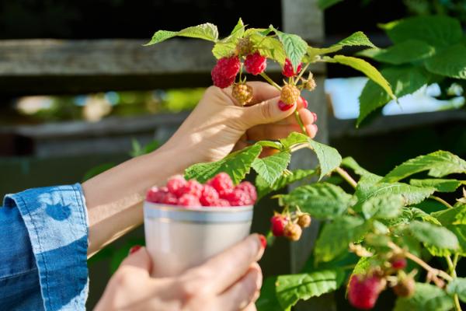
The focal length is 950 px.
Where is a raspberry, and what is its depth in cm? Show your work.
Position in the image: (364, 291)
Opposite edges: (352, 304), (377, 276)
Apparent span = √((377 − 352)² + (304 − 276)²) = 38 px
True span ≈ 2.4 cm
Distance = focal length × true span / apparent span = 950 × 2.4 / 38 = 60.0 cm
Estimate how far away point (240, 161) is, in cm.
76.7
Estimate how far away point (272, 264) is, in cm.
146.1
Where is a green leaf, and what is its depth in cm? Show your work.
Position in the image: (426, 30)
Opposite edges: (381, 26), (462, 31)
Apparent span = √((462 − 381)² + (31 − 26)²) = 81 px
True span ≈ 9.3 cm
Distance = focal length × true span / apparent span = 950 × 9.3 / 81 = 109.1 cm
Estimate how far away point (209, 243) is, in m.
0.655
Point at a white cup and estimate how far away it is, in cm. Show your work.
Position in the image: (191, 234)
Opposite edges: (146, 245), (252, 220)
Apparent span = √((252 − 146)² + (245 − 220)²) = 109 px
True span ≈ 7.5 cm
Distance = focal length × true span / apparent span = 950 × 7.5 / 109 = 65.4 cm
